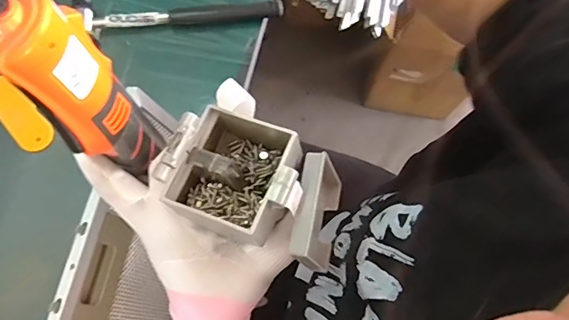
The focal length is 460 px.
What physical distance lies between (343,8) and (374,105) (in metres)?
0.544

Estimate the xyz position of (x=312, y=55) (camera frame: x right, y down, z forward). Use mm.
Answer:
(81, -300, 1319)

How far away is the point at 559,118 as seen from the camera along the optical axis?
269mm

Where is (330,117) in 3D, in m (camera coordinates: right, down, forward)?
(0.129, -0.119, 1.276)

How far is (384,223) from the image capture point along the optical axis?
33.8 cm

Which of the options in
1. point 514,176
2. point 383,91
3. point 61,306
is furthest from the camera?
point 383,91

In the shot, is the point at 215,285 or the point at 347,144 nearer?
the point at 215,285

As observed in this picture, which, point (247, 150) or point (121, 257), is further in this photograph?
point (121, 257)

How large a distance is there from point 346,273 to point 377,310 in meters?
0.049

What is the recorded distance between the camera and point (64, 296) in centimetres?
30.6

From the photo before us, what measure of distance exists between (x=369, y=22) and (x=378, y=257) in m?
0.527

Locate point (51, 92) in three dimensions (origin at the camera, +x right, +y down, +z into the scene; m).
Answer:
(-0.110, -0.032, 0.217)

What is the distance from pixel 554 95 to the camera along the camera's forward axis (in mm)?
278

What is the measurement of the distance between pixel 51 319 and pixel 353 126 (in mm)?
1050

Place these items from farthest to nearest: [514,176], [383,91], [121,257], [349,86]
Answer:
[349,86], [383,91], [121,257], [514,176]

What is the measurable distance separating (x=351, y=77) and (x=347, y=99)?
0.063 m

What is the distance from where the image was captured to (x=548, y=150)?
26.3 cm

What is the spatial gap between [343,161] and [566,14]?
407 millimetres

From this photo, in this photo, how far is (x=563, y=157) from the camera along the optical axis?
0.832 ft

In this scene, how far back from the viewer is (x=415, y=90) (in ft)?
3.653

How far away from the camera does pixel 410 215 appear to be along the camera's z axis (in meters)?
0.322

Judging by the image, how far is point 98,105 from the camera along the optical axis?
0.795 ft

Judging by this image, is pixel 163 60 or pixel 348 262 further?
pixel 163 60
